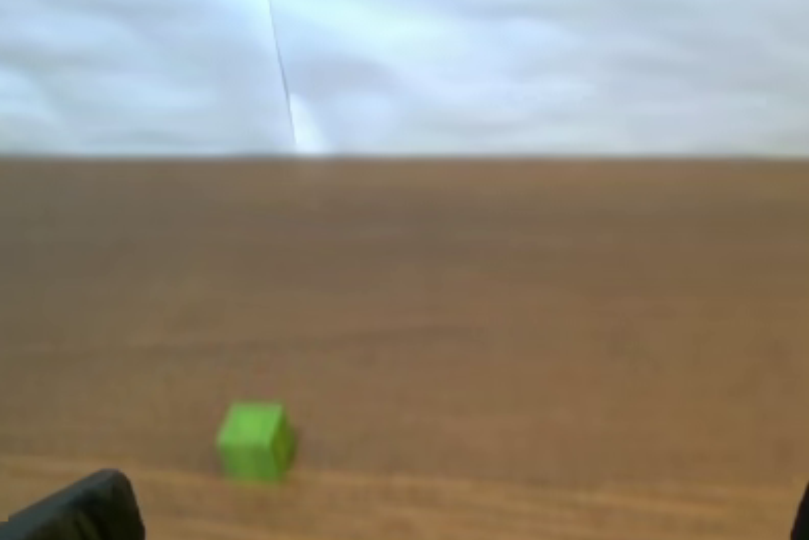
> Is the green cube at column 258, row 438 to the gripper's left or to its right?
left
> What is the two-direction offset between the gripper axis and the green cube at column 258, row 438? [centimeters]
left 10.2, down 13.5
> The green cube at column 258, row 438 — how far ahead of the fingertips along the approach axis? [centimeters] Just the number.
17.9
